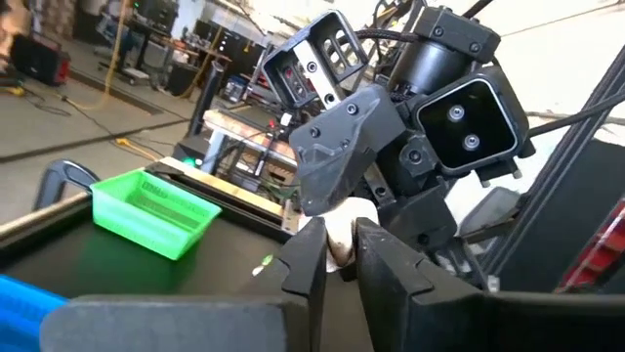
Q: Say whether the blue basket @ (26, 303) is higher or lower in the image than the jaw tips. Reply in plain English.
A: In the image, the blue basket @ (26, 303) appears lower than the jaw tips.
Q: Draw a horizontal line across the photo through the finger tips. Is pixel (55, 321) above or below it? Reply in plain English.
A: In the photo, pixel (55, 321) is below the finger tips.
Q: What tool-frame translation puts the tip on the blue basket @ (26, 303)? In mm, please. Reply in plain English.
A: 243 mm left, 126 mm down and 106 mm forward, relative to the hand.
